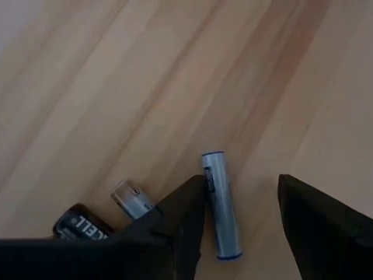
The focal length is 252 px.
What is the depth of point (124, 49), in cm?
11.3
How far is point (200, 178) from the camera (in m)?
0.10
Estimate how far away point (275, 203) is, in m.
0.11
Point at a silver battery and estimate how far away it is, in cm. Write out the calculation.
Pixel: (222, 204)
Endpoints: (212, 152), (231, 260)
Span in pixels = sqrt((231 - 212)^2 + (260 - 152)^2) = 110 px
Actual span: about 4.4 cm
Depth = focal length * actual span / span in pixels = 252 * 4.4 / 110 = 10.1 cm
